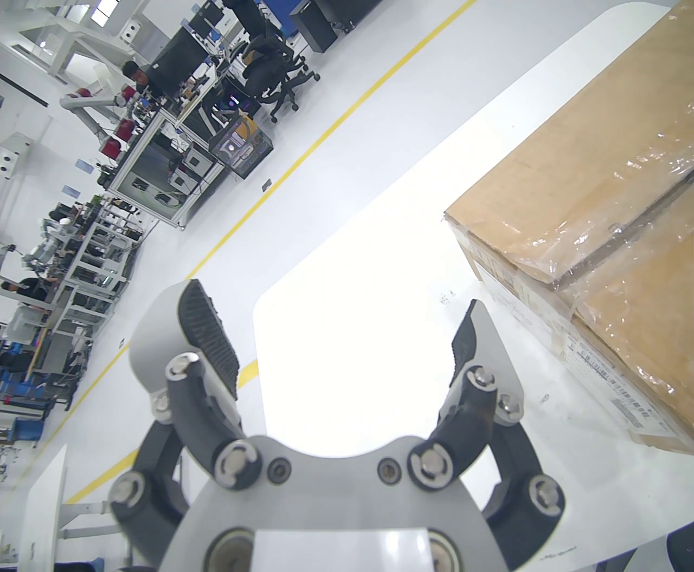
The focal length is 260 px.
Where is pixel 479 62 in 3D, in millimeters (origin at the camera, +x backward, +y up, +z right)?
(-1389, 1306, 810)

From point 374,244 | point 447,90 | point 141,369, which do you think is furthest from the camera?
point 447,90

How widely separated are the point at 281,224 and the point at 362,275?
1.60m

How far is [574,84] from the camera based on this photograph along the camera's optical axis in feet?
1.23

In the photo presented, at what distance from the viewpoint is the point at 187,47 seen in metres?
2.53

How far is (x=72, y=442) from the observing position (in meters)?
2.91

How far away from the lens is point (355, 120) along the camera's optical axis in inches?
74.81

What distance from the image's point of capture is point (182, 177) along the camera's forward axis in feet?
9.72

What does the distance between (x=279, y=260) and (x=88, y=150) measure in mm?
5675

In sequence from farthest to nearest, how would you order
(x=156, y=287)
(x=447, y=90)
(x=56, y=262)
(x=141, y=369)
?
(x=56, y=262) → (x=156, y=287) → (x=447, y=90) → (x=141, y=369)

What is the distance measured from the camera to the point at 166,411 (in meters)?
0.08

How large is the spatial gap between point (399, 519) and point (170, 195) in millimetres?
3890

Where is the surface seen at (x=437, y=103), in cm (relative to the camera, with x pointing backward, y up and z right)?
(-145.8, 108.2, 57.9)

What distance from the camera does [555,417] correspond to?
0.26 meters

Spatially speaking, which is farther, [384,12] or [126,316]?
[126,316]

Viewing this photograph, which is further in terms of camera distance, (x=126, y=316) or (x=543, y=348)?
(x=126, y=316)

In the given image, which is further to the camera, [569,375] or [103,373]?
[103,373]

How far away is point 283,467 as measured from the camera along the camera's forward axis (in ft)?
0.20

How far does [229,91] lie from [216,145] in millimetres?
1283

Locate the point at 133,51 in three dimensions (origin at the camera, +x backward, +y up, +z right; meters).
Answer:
(-4.118, 4.209, -3.616)

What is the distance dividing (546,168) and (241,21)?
11.738 feet

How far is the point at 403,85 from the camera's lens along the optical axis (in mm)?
1728

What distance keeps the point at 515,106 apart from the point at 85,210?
20.820 ft
